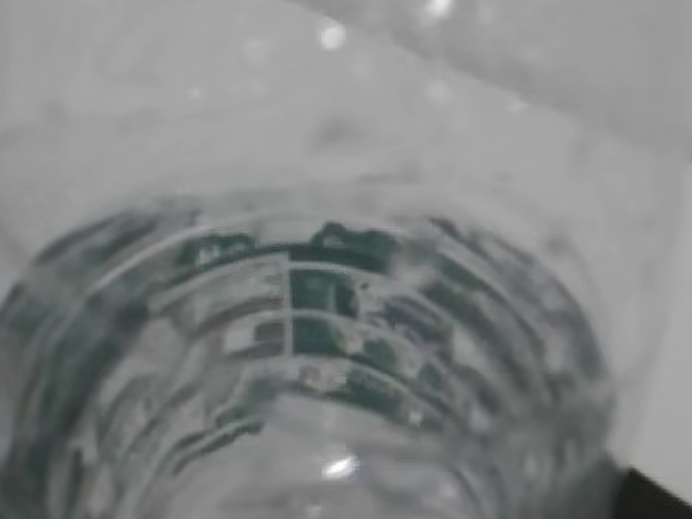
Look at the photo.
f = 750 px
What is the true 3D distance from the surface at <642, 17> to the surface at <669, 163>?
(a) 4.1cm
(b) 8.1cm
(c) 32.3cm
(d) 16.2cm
b
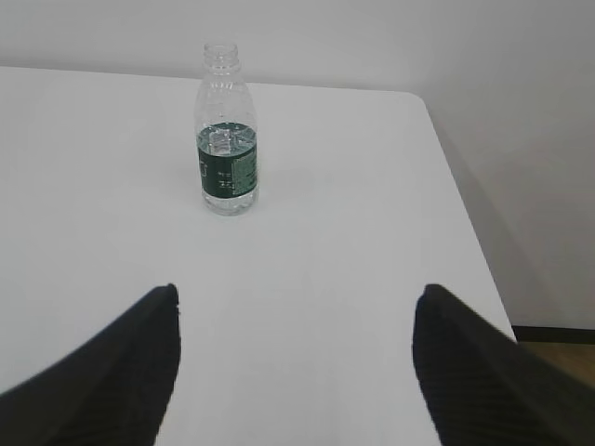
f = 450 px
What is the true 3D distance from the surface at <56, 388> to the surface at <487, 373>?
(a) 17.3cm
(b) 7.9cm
b
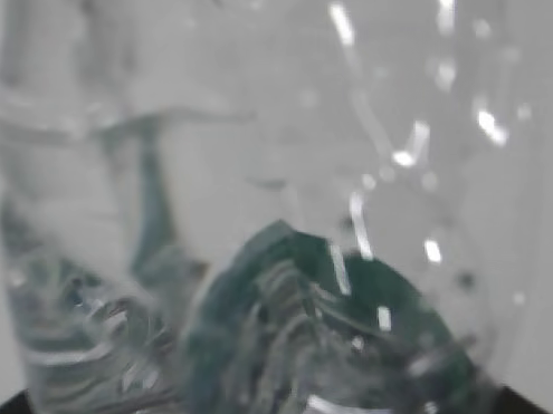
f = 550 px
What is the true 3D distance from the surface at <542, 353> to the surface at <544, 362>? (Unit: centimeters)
0.5cm.
